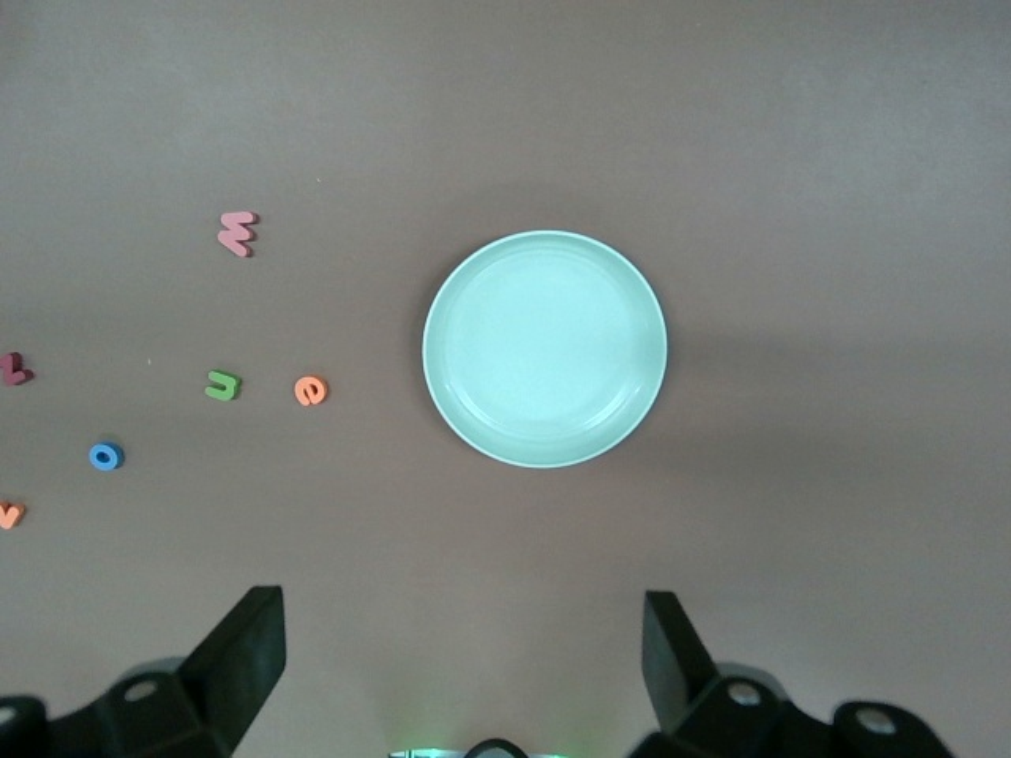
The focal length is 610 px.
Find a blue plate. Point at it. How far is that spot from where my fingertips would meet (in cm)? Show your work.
Where the fingertips would meet: at (469, 604), depth ≈ 16.4 cm
Blue plate: at (545, 335), depth ≈ 51.4 cm
Forward = object depth - fingertip depth = 51.4 - 16.4 = 35.0 cm
Right of the fingertips ≈ 4.1 cm
Down from the fingertips ≈ -9.8 cm
Total distance = √(forward² + right² + down²) = √(35.0² + 4.1² + (-9.8)²) = 36.6 cm
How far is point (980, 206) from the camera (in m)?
0.49
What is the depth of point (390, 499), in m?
0.56
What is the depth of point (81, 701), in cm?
62.7
